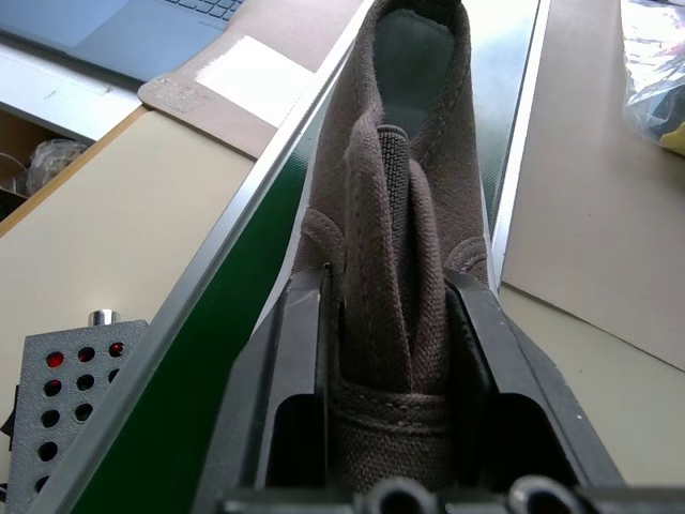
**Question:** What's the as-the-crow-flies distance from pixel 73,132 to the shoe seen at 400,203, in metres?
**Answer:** 0.340 meters

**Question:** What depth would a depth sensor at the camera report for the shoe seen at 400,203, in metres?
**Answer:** Depth: 0.081 meters.

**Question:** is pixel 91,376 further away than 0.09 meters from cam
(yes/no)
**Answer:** Yes

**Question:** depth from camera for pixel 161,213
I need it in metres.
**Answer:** I'd estimate 0.205 meters.

